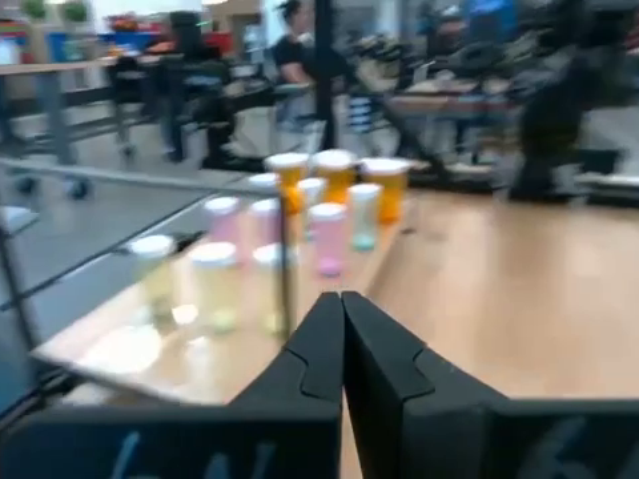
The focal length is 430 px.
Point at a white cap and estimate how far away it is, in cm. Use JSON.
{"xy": [211, 254], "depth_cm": 29.3}
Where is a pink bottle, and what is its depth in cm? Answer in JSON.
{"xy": [329, 212], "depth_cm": 36.5}
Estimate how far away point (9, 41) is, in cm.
292.5
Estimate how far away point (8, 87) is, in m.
3.40
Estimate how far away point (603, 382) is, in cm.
31.5
